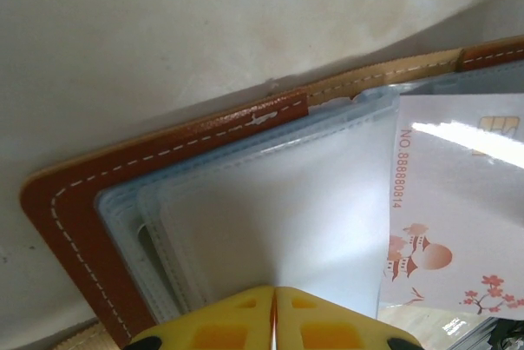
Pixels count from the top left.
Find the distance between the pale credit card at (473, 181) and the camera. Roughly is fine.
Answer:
roughly 93 mm
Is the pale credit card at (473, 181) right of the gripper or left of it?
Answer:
right
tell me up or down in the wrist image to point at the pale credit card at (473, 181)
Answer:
up
